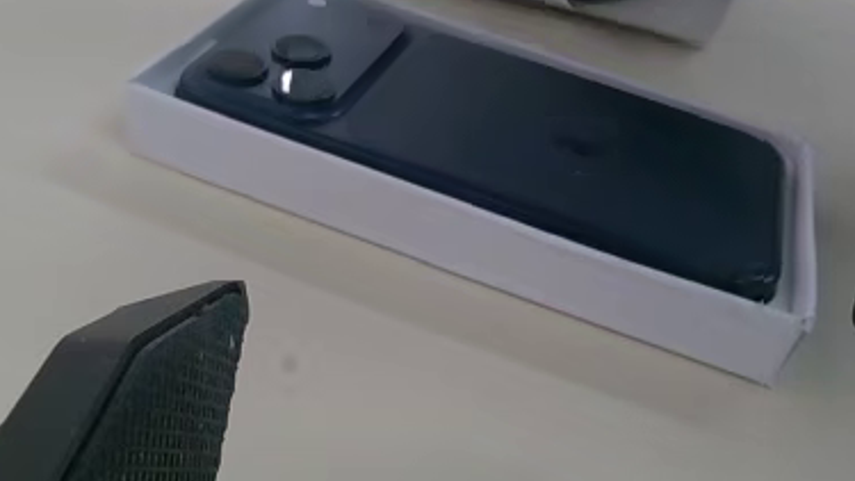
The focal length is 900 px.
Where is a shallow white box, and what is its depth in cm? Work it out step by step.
Pixel: (425, 219)
Endpoints: (170, 53), (813, 273)
Apparent span = √((813 - 170)² + (273 - 53)²) = 680 px
Real span ≈ 16.9 cm
Depth = focal length × real span / apparent span = 900 × 16.9 / 680 = 22.4 cm
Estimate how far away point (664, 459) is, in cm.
18.6
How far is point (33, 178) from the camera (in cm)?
21.2
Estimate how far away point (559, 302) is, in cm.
21.0
